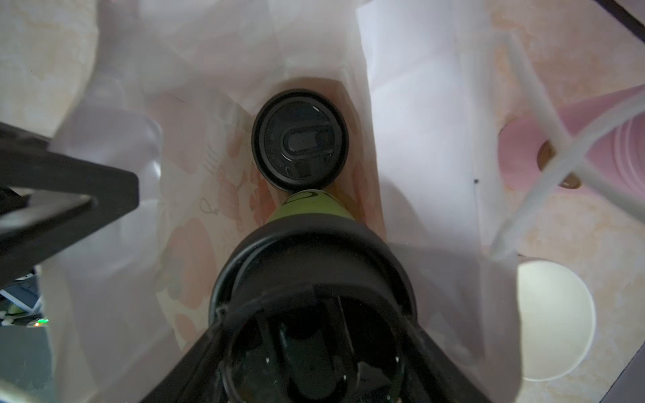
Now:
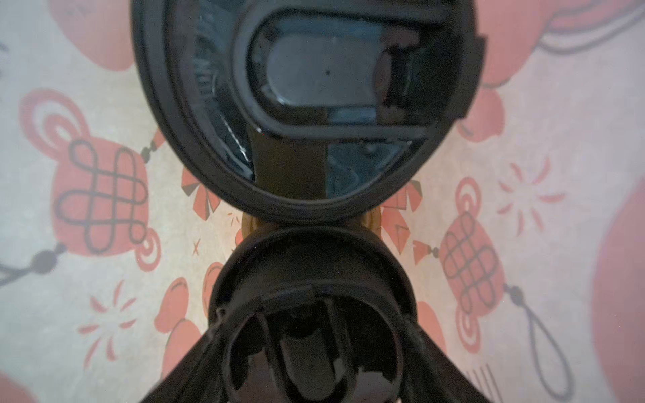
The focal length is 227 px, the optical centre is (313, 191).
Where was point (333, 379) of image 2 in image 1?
moved
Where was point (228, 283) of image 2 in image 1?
on the gripper
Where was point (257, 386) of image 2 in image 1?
moved
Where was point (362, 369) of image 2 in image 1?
moved
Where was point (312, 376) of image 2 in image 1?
moved
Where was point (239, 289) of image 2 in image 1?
on the gripper
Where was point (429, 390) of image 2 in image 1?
on the gripper
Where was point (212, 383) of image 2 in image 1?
on the gripper
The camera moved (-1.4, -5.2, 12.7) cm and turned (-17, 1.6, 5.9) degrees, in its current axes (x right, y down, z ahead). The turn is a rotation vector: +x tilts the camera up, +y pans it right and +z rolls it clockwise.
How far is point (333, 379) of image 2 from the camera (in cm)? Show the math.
Match in image 1: it moved, so can't triangulate
Estimated depth ≈ 7.7 cm
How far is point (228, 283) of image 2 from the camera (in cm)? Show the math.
Match in image 1: it moves with the camera, so can't triangulate
Estimated depth ≈ 8.9 cm
